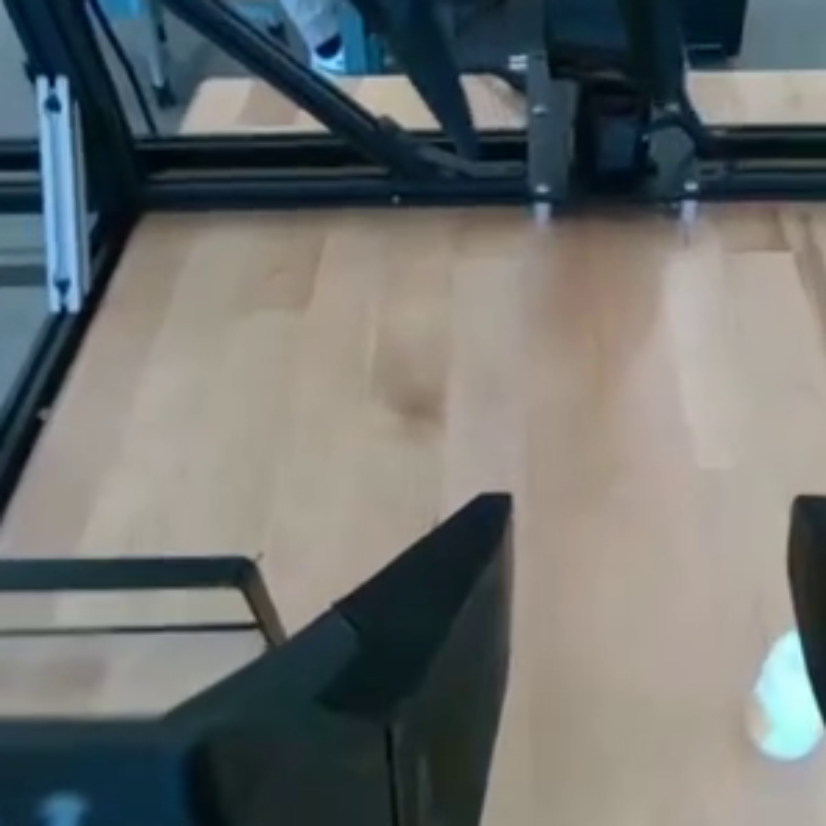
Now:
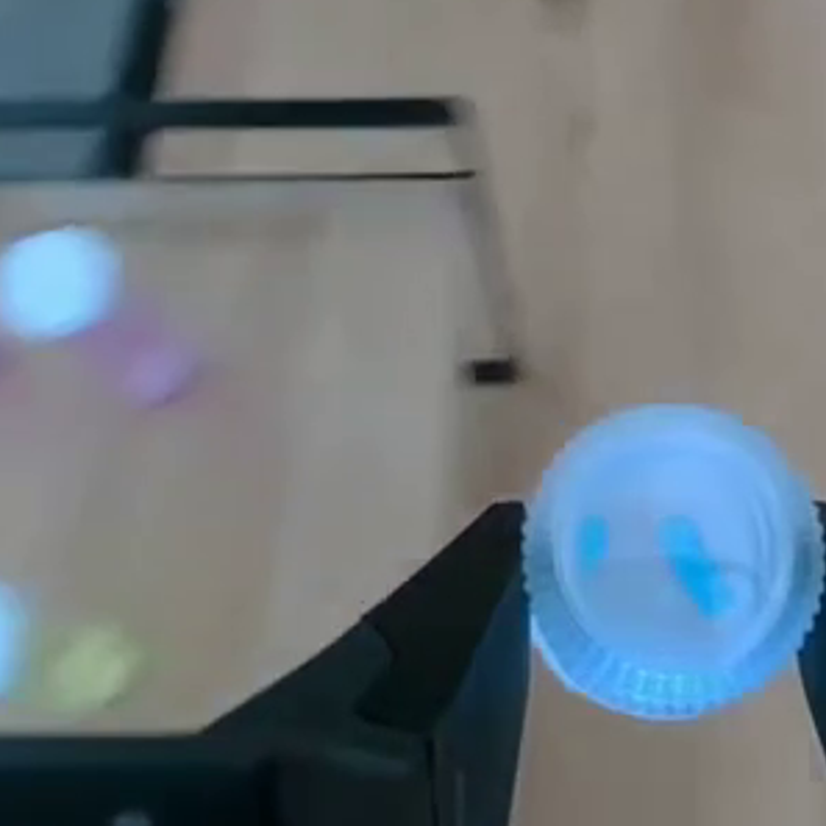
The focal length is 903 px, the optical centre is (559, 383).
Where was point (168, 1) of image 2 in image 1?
[38, 420]
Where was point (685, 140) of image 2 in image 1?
[536, 550]
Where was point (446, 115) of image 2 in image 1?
[241, 576]
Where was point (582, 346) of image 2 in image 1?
hidden
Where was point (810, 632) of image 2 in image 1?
on the gripper
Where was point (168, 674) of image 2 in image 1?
out of view
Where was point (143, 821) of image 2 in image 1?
on the gripper
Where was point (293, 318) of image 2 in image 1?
hidden
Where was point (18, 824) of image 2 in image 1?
on the gripper
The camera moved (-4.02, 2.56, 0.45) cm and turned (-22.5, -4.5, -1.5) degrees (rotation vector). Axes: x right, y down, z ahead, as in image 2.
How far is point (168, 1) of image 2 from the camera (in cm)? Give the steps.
Same point in image 1: (38, 420)
Lens distortion: small
With the camera's turn undone = (38, 420) rotated by (22.5, 4.5, 1.5) degrees = (103, 44)
Shift in x = 103 − 168 = -65 px
Pixels from centre = 103 − 559 = -456 px
Depth = (focal length × move right − pixels from centre × move ahead) / shift = (903 × (-4.02) − (-456) × 0.45) / (-65) = (-3630.06 − (-205.2)) / (-65) = -3424.86 / (-65) = 52.7 cm
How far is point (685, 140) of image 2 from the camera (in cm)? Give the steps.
Same point in image 1: (536, 550)
Lens distortion: small
With the camera's turn undone = (536, 550) rotated by (22.5, 4.5, 1.5) degrees = (608, 191)
Shift in x = 608 − 685 = -77 px
Pixels from centre = 608 − 559 = 49 px
Depth = (focal length × move right − pixels from centre × move ahead) / shift = (903 × (-4.02) − 49 × 0.45) / (-77) = (-3630.06 − 22.05) / (-77) = -3652.11 / (-77) = 47.4 cm
